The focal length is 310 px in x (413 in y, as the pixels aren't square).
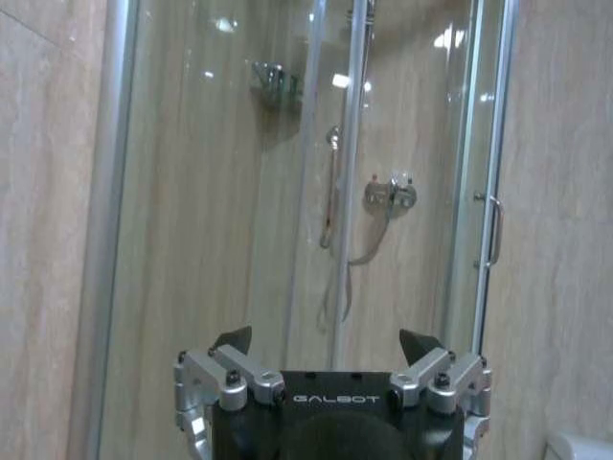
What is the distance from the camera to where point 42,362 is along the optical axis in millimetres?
472

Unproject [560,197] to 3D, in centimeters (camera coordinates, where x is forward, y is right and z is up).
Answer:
(110.4, 87.1, 8.2)

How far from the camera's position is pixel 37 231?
0.452 meters

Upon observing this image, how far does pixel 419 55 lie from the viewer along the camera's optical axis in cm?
118.7

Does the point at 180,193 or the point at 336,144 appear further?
the point at 180,193

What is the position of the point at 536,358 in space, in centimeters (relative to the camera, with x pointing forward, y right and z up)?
(109.0, 77.9, -33.9)

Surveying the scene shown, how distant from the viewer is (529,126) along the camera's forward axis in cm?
112.7

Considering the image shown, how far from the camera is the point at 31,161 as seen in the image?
1.439ft

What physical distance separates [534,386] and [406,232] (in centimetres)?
58.9

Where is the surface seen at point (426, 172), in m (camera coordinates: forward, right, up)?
(1.174, 0.425, 0.161)

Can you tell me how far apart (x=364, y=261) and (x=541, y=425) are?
0.733 m

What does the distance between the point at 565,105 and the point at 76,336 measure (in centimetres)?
148.9

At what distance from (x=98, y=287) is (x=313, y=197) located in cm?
39.6

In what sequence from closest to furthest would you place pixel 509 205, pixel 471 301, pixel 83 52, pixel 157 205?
pixel 83 52 → pixel 157 205 → pixel 471 301 → pixel 509 205

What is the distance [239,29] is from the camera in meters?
0.826

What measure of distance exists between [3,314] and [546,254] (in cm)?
141.3

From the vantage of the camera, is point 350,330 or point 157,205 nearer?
point 157,205

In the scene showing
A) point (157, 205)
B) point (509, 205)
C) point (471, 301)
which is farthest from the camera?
point (509, 205)

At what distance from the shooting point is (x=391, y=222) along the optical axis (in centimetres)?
118.3

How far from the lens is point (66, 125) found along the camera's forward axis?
480mm

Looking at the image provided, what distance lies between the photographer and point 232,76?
0.785 meters

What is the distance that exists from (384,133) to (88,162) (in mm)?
959
